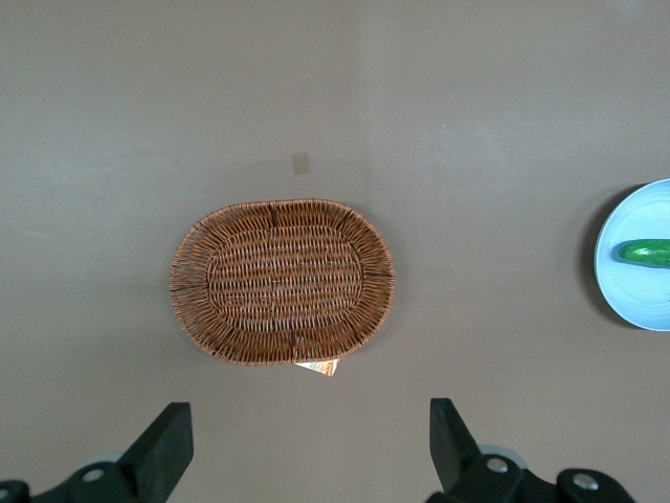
The image puts the spot at (115, 308) at a depth of fifty-eight centimetres.
The distance between the lens and the spot at (290, 45) is fifty-four centimetres.
The distance from the spot at (596, 213) to the spot at (115, 308) is seventy-one centimetres.
The range from the camera to the spot at (596, 213) is fifty-eight centimetres.
